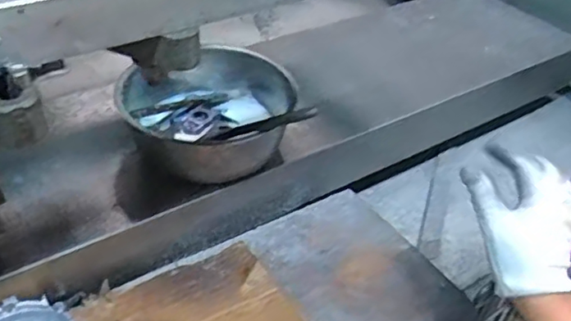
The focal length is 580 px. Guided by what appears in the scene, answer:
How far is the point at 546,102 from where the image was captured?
3.073 feet

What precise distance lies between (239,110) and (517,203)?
0.338 m

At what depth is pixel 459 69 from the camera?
924 mm

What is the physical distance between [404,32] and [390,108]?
125 mm

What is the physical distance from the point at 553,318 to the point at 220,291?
0.991ft

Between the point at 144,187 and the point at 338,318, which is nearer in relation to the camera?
the point at 338,318

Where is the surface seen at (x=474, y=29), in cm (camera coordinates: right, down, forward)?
(30.5, -21.1, 94.0)

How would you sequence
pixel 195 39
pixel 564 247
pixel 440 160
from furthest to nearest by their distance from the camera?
pixel 440 160
pixel 564 247
pixel 195 39

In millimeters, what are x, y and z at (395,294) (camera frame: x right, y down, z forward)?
(112, 137, 593)

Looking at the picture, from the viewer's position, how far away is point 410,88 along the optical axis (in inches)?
37.29

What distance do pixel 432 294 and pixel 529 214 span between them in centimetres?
14.0

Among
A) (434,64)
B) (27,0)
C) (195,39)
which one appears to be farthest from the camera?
(434,64)

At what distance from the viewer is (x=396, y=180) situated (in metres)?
0.811

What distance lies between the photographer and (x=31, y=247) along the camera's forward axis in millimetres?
569

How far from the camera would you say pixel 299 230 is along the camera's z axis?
65.5 centimetres

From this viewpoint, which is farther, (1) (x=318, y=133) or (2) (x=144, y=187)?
(1) (x=318, y=133)

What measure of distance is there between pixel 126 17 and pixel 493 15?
74.6 centimetres

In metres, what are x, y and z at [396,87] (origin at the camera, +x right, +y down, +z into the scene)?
(0.182, -0.120, 0.951)

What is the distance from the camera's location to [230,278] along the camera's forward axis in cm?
58.9

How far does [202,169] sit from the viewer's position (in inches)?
23.33

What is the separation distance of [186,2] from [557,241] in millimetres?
364

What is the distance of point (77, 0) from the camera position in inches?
13.12

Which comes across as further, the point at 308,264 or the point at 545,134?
the point at 545,134
